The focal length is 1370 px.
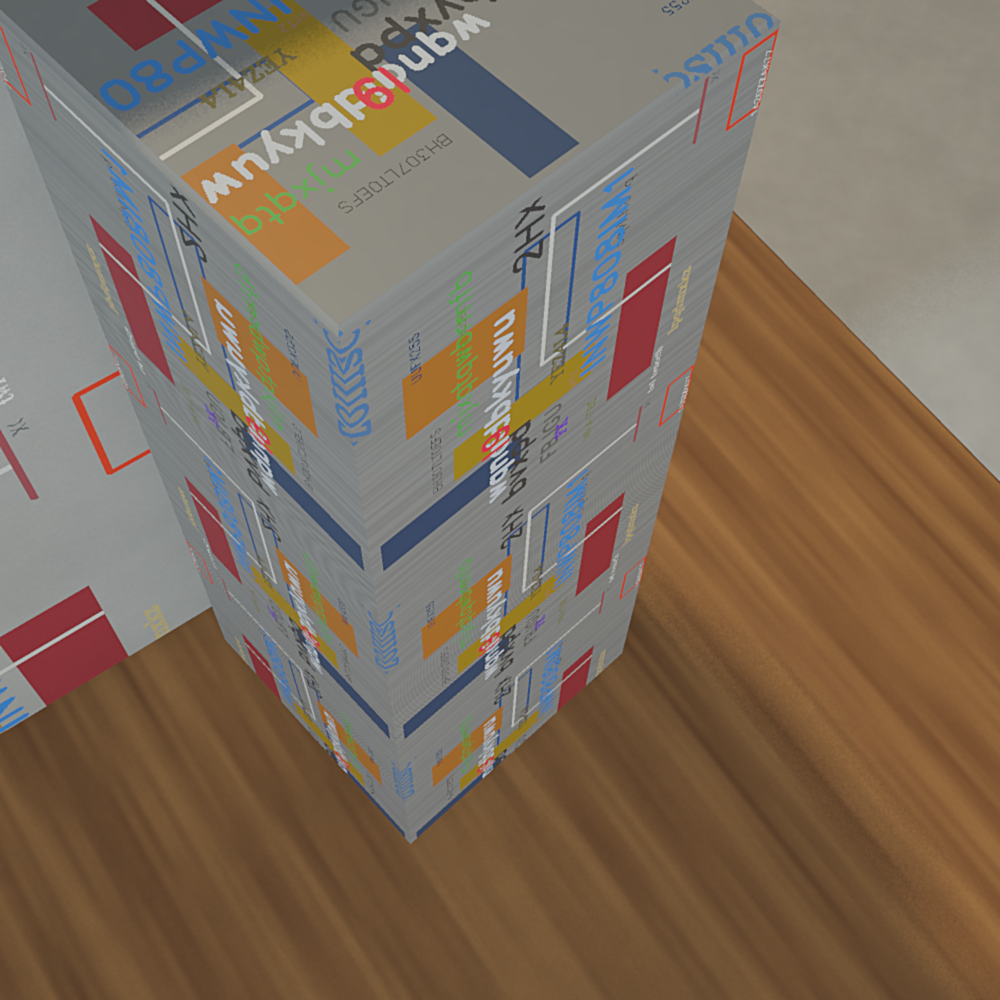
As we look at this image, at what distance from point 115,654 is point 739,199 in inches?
44.51

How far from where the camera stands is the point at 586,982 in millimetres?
312

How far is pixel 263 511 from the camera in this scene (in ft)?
0.742

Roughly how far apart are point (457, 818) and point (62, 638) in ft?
0.337

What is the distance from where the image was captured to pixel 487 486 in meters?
0.207

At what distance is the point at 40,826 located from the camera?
1.074 ft

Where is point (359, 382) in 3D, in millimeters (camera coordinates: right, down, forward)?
(-16, -13, 157)

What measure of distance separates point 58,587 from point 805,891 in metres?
0.186

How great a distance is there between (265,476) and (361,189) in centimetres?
6.6

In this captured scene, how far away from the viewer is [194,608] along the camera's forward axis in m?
0.350

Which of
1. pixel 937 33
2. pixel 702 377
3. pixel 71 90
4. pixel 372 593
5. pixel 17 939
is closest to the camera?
pixel 71 90

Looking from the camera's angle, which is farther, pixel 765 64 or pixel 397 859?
pixel 397 859

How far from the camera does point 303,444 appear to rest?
18.3 cm

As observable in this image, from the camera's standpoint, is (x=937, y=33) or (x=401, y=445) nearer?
(x=401, y=445)

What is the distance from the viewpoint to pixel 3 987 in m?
0.310

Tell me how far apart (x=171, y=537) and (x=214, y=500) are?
0.071 metres

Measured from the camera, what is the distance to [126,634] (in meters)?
0.339

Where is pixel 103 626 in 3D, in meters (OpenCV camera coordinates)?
(-0.095, 0.030, 0.329)

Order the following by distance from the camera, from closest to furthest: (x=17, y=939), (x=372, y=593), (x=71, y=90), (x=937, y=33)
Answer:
(x=71, y=90)
(x=372, y=593)
(x=17, y=939)
(x=937, y=33)

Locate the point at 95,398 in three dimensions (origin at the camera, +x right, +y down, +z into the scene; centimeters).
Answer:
(-7.8, -1.9, 26.3)

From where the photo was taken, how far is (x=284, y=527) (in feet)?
0.727

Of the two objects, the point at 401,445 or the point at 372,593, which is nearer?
the point at 401,445

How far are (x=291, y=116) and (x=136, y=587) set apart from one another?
0.187 metres
